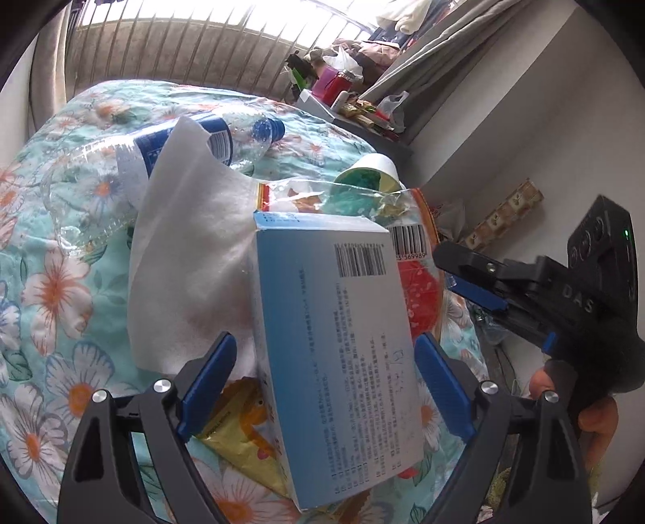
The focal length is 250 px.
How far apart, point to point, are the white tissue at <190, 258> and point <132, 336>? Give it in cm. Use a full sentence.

Between the white tissue at <190, 258> and point <132, 336>, the distance is 5.6 cm.

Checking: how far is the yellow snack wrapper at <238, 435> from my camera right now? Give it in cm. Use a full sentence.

The camera sees the yellow snack wrapper at <238, 435> at a depth of 10.6 cm.

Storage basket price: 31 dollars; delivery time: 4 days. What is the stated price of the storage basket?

31 dollars

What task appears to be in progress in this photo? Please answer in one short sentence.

A gripper appears to be picking up a box from among assorted items on a floral cloth.

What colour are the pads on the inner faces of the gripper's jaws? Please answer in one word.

Blue

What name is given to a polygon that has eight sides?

An octagon

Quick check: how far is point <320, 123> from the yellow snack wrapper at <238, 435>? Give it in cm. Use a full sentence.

A string stretched from point <320, 123> to the yellow snack wrapper at <238, 435> would measure 45.0 cm.

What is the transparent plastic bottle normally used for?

Holding drinks

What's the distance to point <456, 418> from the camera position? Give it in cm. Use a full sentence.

From where the picture was taken, point <456, 418> is about 6.7 cm away.

